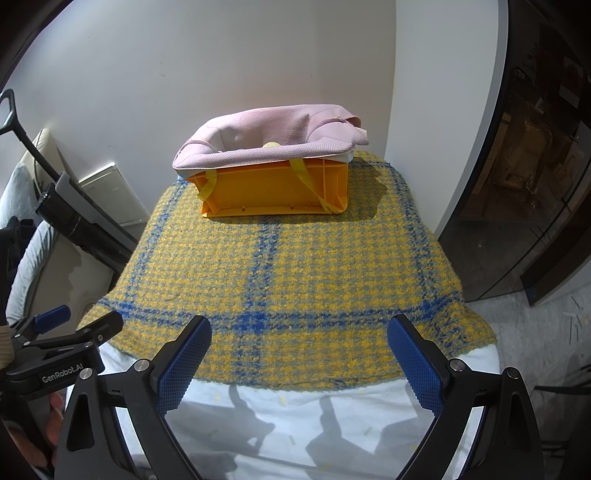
The spot at pixel 330,429 has a depth from the camera of 20.9 cm.
From where the picture was taken, the spot at pixel 421,103 is about 32.0 cm away.
The spot at pixel 295,253 and the spot at pixel 391,431 are 30.1 cm apart.
The spot at pixel 421,103 and the spot at pixel 321,385 sit about 50.8 cm from each other.
Depth-wise, the spot at pixel 193,124 exceeds the spot at pixel 295,253 by 14.9 cm.
